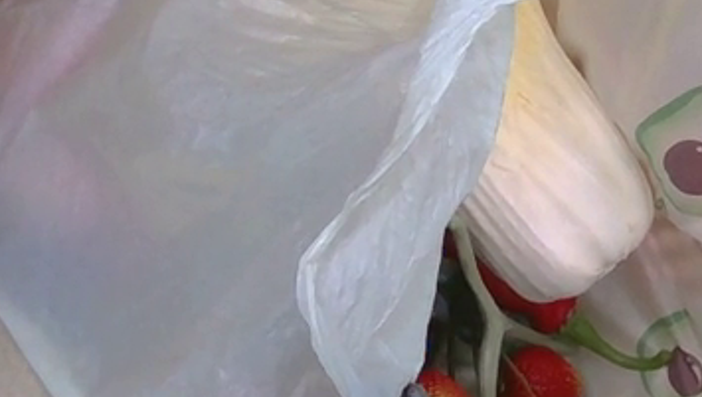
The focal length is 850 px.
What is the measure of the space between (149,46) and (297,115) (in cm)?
4.9

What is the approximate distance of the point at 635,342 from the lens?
0.361m

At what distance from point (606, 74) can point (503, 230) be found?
7.1cm

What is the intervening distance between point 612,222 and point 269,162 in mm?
152

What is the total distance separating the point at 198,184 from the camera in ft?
0.722

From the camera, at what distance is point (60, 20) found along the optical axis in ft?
0.863

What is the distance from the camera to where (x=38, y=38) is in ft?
0.876

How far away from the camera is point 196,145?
0.223m

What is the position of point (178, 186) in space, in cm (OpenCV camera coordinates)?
(-4.3, -0.3, 22.3)

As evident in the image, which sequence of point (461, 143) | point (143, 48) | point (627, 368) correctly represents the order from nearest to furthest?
point (461, 143)
point (143, 48)
point (627, 368)

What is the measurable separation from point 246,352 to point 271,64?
75 mm

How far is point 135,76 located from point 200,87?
0.020 metres

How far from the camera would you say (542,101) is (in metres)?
0.310

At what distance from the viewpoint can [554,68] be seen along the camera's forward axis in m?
0.316

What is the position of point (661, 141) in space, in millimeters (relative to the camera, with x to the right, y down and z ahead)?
(113, -21, 300)

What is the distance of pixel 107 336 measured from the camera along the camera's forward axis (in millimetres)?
231

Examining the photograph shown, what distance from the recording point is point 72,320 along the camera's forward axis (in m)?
0.240

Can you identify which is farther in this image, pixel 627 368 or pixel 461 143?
pixel 627 368

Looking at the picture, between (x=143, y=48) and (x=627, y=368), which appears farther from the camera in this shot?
(x=627, y=368)

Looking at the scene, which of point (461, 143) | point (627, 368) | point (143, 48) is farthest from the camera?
point (627, 368)

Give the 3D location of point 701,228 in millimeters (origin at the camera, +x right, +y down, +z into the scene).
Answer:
(127, 11, 297)

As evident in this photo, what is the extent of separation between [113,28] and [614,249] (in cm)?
18.9
